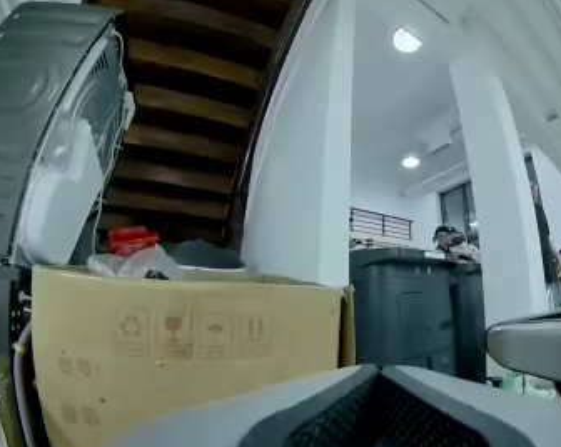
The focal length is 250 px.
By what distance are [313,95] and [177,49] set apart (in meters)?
1.040

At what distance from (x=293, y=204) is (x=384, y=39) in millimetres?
3804

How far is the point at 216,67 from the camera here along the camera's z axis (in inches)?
59.18

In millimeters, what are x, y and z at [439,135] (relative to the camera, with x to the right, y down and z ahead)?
(3461, -2123, 4793)

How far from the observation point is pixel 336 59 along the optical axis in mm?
907

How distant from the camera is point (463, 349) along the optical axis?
1.020 meters

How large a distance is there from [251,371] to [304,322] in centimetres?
11.8

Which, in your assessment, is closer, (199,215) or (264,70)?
(264,70)

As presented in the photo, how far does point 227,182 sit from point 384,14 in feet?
5.167

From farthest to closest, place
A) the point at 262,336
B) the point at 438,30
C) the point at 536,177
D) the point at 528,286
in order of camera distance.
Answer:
the point at 536,177, the point at 438,30, the point at 528,286, the point at 262,336

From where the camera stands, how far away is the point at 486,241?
2.898 feet

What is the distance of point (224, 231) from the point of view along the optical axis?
2.373 m

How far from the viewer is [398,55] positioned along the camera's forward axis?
3.410m

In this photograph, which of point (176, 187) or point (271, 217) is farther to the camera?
point (176, 187)

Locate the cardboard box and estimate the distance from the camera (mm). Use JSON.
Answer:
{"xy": [187, 349], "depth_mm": 353}

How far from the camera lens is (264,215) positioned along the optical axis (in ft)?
5.107

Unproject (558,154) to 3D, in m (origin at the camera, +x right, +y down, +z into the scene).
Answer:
(2.854, -0.874, 1.578)

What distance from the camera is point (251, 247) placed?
1.887 meters
